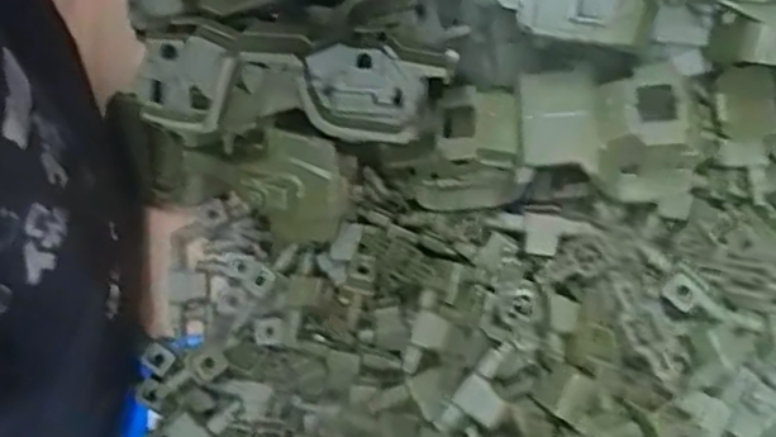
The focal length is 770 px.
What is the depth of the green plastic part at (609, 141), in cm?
47.2
